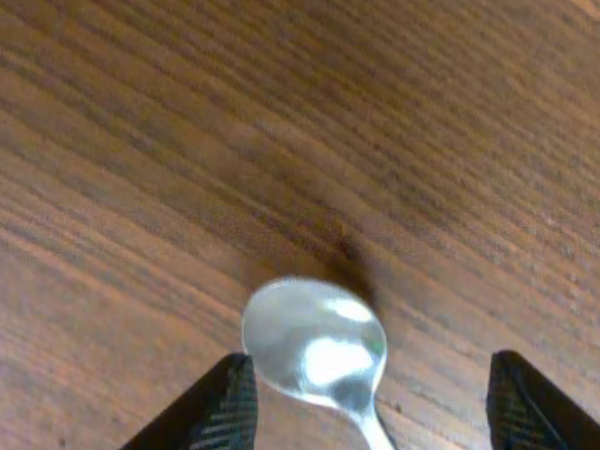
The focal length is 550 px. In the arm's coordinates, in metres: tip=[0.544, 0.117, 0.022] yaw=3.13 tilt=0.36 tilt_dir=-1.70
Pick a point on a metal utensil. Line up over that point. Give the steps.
Metal utensil: pixel (313, 328)
Where the gripper would land: (368, 335)
Error right in the picture ~ -0.012 m
Error up in the picture ~ 0.002 m
Picture right, in the arm's axes = (cos(yaw), sin(yaw)) = (cos(3.13), sin(3.13)) = (-1.000, 0.012)
Picture up, in the arm's axes = (-sin(yaw), cos(yaw)) = (-0.012, -1.000)
Move = error right * picture right + error up * picture up = -0.012 * (-1.000, 0.012) + 0.002 * (-0.012, -1.000) = (0.012, -0.002) m
New position = tip + move = (0.544, 0.117) + (0.012, -0.002) = (0.556, 0.115) m
Length of the move = sqrt(0.012**2 + (-0.002)**2) = 0.012 m
Lined up before the move (within 0.02 m)? 0.012 < 0.02, so yes
